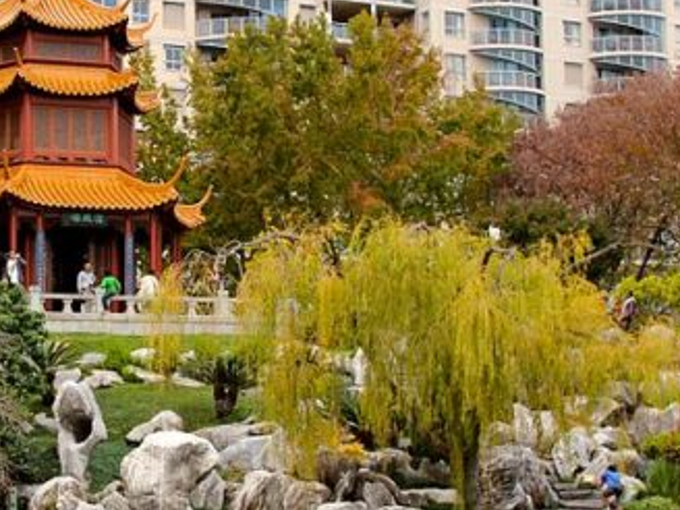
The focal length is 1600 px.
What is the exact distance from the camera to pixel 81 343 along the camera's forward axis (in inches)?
1148

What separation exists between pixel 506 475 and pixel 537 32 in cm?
4813

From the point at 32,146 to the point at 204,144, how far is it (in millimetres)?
6780

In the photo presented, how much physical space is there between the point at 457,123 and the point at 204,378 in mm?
14276

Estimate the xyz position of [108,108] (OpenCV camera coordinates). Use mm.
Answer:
(-4886, -3103, 33690)

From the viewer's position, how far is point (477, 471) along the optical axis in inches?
825

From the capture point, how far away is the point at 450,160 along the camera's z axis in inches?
1528

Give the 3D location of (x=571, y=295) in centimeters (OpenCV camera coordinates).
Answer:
(300, 54, 2159)

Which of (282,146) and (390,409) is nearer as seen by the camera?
(390,409)

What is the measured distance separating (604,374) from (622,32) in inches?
2026

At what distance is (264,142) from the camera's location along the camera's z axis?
3724 centimetres

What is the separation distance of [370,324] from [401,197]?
707 inches

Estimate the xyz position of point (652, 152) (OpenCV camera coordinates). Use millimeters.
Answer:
(8223, -2714, 44313)

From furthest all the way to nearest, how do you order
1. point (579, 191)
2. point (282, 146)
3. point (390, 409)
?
1. point (579, 191)
2. point (282, 146)
3. point (390, 409)

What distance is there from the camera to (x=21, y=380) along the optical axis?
23.2 metres

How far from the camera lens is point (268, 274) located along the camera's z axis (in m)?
21.6

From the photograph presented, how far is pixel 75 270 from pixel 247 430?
38.6ft

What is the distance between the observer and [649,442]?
1014 inches

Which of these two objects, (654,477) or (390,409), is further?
(654,477)

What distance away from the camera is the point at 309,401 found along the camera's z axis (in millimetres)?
20824

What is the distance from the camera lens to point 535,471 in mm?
23107

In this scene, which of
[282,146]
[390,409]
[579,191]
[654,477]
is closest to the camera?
[390,409]
